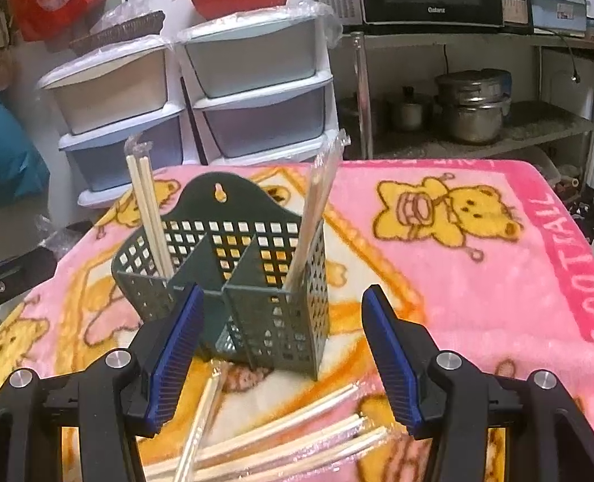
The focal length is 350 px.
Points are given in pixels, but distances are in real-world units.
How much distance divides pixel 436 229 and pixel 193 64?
629mm

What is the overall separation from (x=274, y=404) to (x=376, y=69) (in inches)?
45.68

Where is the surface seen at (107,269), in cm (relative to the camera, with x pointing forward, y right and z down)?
(46.4, -28.0, 4.7)

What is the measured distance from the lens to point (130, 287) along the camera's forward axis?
0.931 feet

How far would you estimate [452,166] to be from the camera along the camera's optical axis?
56.4cm

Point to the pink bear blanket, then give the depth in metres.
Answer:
[501,265], 0.355 metres

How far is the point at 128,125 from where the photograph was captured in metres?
0.702

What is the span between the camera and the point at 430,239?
1.364ft

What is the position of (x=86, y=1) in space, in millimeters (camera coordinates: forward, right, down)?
(614, -545, -605)

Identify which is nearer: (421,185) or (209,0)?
(421,185)

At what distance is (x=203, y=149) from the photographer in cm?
85.3

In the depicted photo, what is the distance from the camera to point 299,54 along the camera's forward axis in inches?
28.10

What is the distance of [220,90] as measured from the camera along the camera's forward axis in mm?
728

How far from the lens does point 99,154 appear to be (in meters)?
0.742

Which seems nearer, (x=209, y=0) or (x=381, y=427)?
(x=381, y=427)

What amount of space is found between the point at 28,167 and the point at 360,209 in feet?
3.395

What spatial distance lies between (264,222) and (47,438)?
0.247 metres
